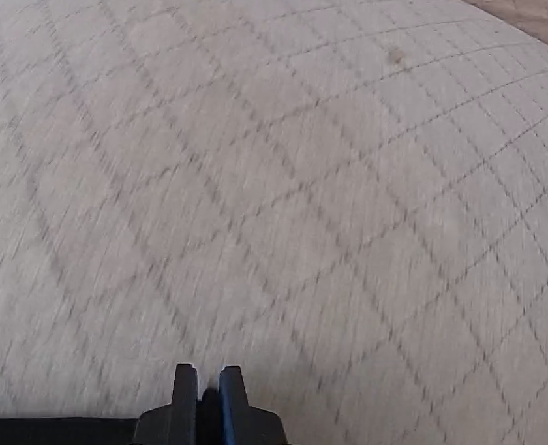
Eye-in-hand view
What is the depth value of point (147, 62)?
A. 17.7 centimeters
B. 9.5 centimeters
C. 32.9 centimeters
A.
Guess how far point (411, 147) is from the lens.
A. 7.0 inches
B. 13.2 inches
A.
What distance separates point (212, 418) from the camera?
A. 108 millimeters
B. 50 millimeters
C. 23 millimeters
A.
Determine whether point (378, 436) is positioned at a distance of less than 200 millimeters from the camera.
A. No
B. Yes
B.
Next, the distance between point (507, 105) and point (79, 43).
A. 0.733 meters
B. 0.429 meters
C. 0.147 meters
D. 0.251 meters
D.
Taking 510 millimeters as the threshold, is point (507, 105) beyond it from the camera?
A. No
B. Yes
A.
